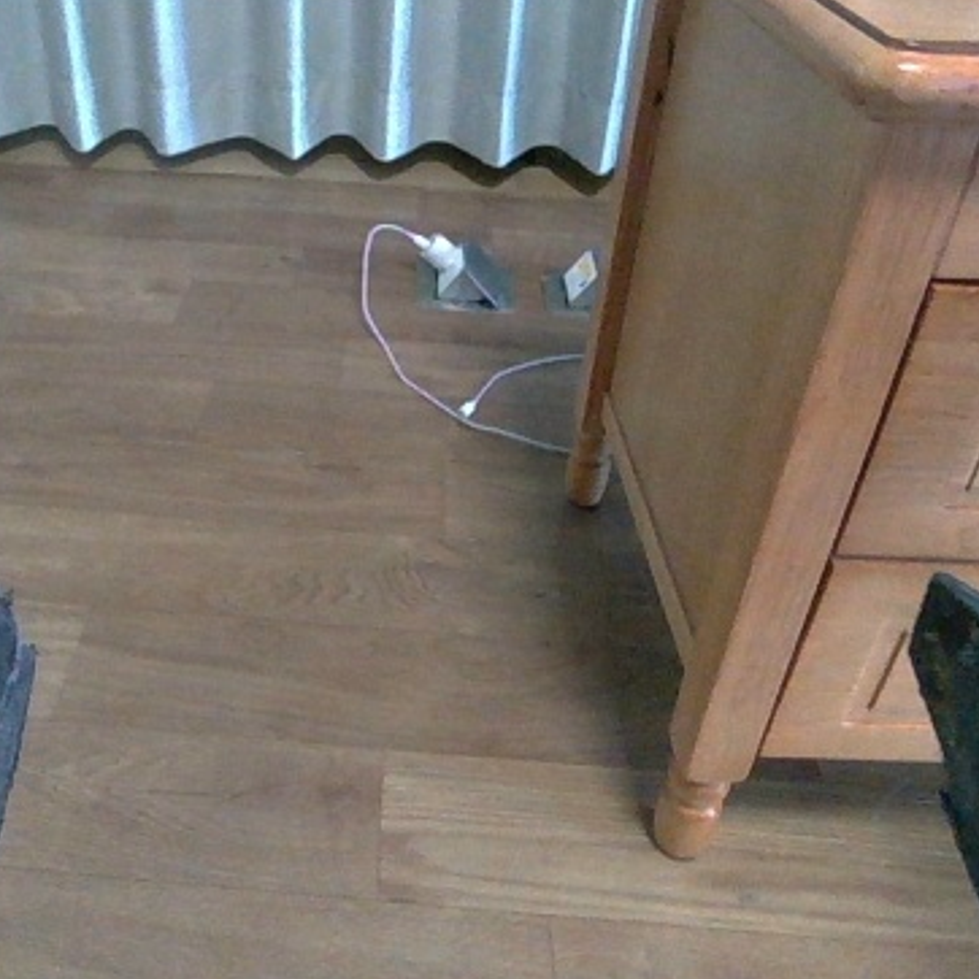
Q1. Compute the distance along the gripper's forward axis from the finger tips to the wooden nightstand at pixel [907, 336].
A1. 32.9 centimetres.

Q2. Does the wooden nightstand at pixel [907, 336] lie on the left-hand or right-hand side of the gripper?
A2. Right.

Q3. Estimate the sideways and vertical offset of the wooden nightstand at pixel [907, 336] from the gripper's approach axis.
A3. Right: 22.6 centimetres; down: 13.2 centimetres.

